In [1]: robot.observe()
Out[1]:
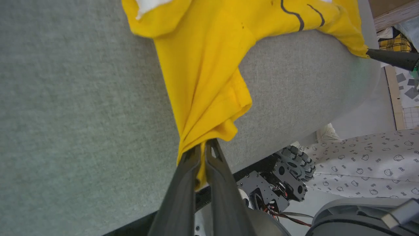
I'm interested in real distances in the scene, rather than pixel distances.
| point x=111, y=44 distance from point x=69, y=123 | 0.05 m |
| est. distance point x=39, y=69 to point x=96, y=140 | 0.05 m |
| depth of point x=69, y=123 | 0.09 m |
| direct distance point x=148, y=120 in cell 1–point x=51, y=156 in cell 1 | 0.05 m |
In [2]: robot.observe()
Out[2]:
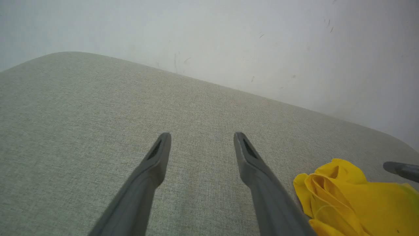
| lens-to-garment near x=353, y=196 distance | 0.17 m |
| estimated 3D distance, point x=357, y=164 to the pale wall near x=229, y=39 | 0.42 m |
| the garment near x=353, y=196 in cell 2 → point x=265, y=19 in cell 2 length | 0.45 m |
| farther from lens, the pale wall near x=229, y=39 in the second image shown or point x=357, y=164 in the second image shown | the pale wall near x=229, y=39 in the second image shown |
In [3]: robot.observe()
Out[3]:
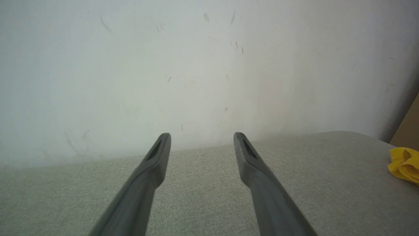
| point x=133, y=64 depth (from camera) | 0.35 m |
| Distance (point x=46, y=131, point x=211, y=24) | 0.43 m |
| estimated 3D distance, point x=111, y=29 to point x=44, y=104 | 0.21 m |
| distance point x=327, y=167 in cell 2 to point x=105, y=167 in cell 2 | 0.26 m |
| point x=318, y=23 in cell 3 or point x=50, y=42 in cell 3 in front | point x=50, y=42 in cell 3 |
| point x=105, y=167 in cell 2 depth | 0.17 m |
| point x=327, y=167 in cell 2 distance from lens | 0.20 m |
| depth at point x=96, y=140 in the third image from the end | 0.09 m |
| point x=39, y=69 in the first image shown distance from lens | 0.08 m |
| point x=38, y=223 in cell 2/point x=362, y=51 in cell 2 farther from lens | point x=362, y=51 in cell 2 |
